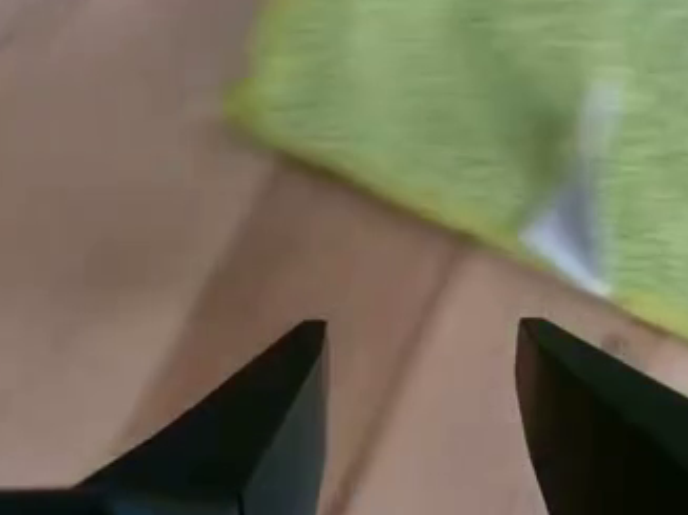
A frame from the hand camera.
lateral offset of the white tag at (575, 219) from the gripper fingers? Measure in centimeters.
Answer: Best guess: 3.3 centimeters to the right.
